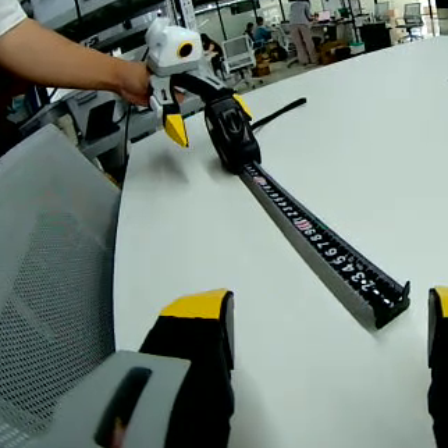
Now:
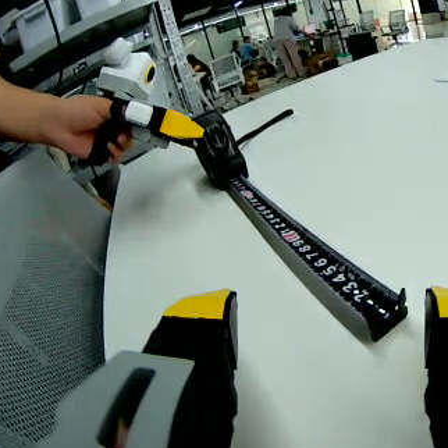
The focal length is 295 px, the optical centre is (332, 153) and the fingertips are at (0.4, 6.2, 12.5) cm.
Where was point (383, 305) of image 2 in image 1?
[388, 295]
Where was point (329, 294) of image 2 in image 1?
[338, 282]
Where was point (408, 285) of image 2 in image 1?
[411, 279]
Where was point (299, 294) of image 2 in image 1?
[309, 281]
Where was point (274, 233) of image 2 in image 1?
[287, 220]
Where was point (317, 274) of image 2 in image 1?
[328, 263]
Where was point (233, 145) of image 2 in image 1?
[248, 131]
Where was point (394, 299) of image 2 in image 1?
[398, 291]
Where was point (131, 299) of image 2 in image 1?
[140, 283]
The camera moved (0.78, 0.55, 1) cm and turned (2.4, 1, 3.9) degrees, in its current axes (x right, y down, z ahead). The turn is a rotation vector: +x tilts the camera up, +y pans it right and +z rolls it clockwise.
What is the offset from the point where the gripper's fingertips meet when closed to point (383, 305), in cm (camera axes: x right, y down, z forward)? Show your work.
Match in image 1: (388, 295)
Lens distortion: too large to triangulate
Depth by eye: about 13.0 cm
Right of the camera: about 2.5 cm
Down from the camera: about 7.5 cm
Offset = (right, down, depth) - fingertips = (2.5, 7.5, 13.0) - (0.4, 6.2, 12.5) = (2.1, 1.3, 0.5) cm
Would the fingertips close on that exact spot? maybe
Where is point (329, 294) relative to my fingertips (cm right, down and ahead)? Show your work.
Match in image 1: (338, 282)
Lens distortion: too large to triangulate
Depth by eye: about 15.3 cm
Right of the camera: about -0.2 cm
Down from the camera: about 8.0 cm
Offset = (right, down, depth) - fingertips = (-0.2, 8.0, 15.3) - (0.4, 6.2, 12.5) = (-0.6, 1.8, 2.8) cm
Would the fingertips close on that exact spot? no
